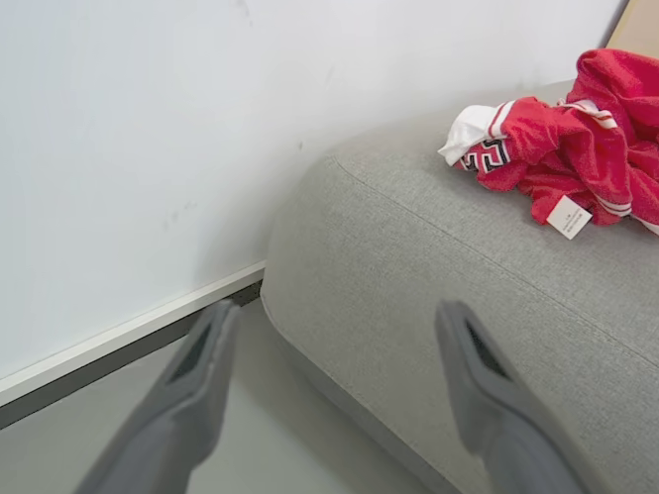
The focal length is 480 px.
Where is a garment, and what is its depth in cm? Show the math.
Location: (612, 148)
Opposite edges: (579, 205), (616, 51)
Size in the image = √((616 − 579)² + (205 − 51)²) = 158 px
Actual size ≈ 13.4 cm
Depth = focal length × actual size / size in the image = 480 × 13.4 / 158 = 40.7 cm
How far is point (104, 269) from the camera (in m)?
0.530
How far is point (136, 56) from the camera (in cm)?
42.1
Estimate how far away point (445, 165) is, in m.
0.481
